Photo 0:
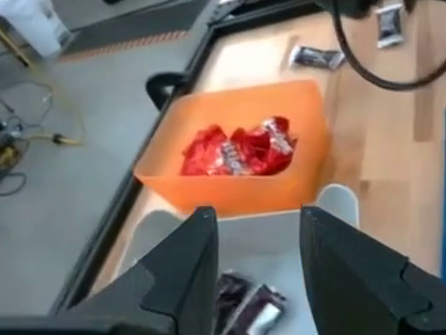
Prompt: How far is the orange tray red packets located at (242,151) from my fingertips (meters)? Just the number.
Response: 0.357

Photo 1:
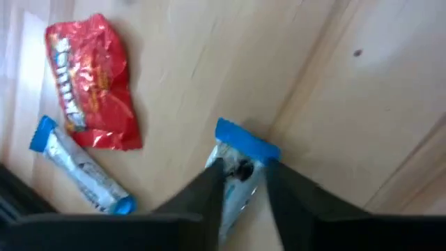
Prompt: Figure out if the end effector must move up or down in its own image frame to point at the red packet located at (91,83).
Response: up

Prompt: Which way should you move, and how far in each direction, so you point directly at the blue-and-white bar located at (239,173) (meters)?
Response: 0.003 to the left, then 0.004 down

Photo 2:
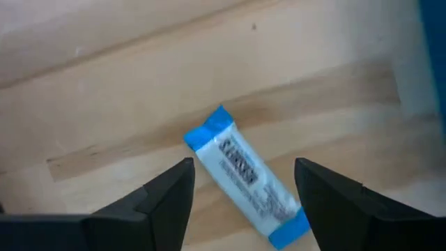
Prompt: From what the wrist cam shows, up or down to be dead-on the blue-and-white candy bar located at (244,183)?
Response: down

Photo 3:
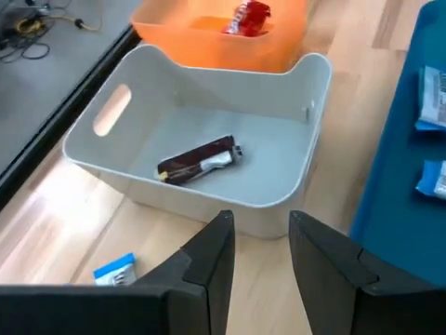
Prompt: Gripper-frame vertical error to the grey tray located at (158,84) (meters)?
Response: 0.032 up

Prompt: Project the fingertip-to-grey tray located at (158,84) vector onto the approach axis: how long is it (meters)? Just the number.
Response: 0.231

